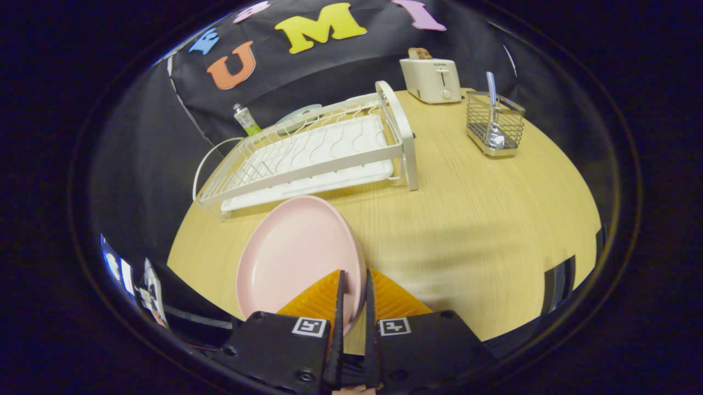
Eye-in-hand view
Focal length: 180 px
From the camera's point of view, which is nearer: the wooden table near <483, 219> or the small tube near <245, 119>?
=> the wooden table
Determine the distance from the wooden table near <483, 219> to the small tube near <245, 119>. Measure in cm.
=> 75.1 cm
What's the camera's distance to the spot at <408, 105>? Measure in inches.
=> 16.7 in
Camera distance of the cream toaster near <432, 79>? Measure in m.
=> 0.311 m
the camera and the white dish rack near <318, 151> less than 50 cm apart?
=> yes
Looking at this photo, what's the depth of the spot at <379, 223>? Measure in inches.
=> 8.2 in
